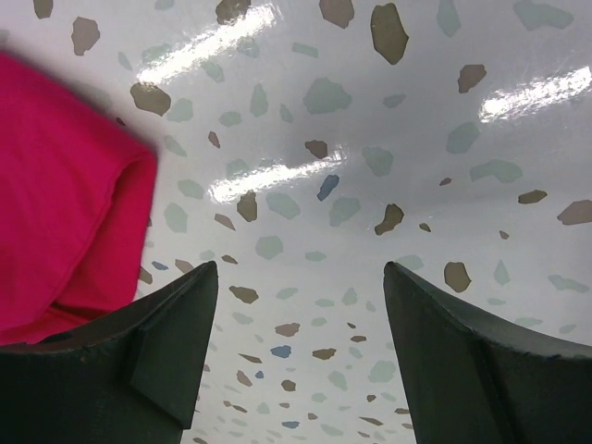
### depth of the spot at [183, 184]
Roughly 19.8 centimetres.

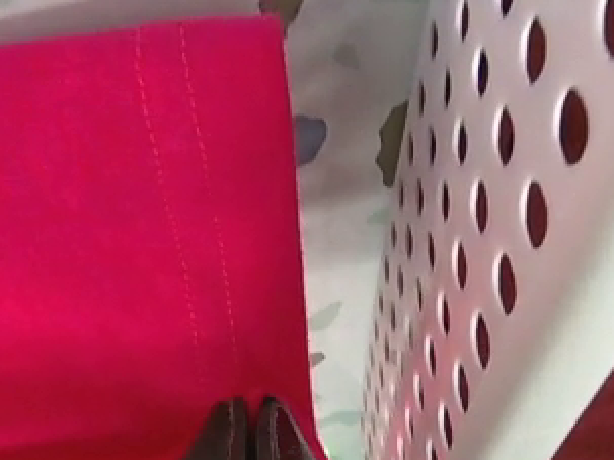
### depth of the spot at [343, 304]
Roughly 20.8 centimetres.

